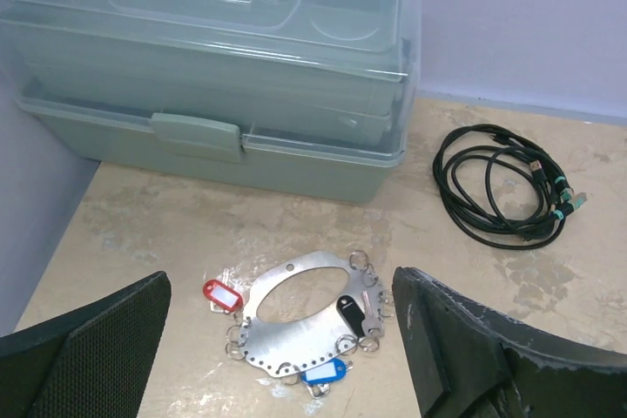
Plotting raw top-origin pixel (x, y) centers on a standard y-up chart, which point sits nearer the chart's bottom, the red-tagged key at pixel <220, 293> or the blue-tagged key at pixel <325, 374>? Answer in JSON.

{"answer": "the red-tagged key"}

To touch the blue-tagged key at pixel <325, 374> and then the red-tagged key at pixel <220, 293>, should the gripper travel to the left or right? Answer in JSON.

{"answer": "left"}

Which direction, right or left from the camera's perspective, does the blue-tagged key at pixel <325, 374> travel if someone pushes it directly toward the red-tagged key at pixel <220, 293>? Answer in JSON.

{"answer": "left"}

